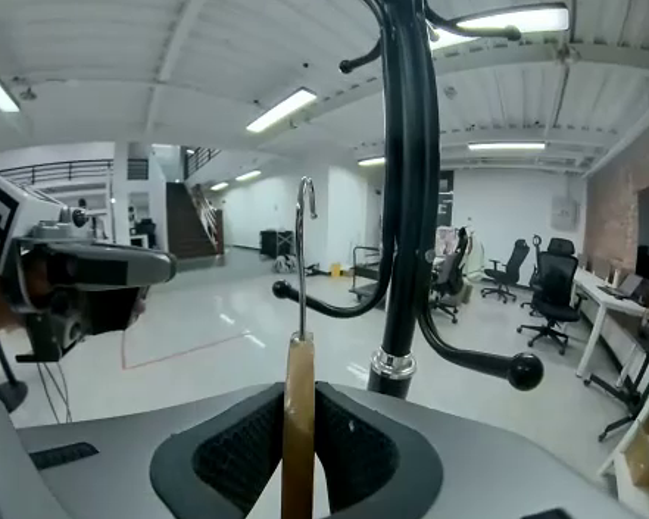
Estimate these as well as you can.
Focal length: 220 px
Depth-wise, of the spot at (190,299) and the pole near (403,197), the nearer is the pole near (403,197).
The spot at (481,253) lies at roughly 7.9 ft from the camera.
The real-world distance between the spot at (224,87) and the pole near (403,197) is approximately 10.4 ft.
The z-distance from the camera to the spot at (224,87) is 7.3 ft.
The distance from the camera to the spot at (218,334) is 6.9 ft.
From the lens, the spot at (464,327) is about 8.0 ft away.
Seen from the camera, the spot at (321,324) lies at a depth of 8.2 ft.
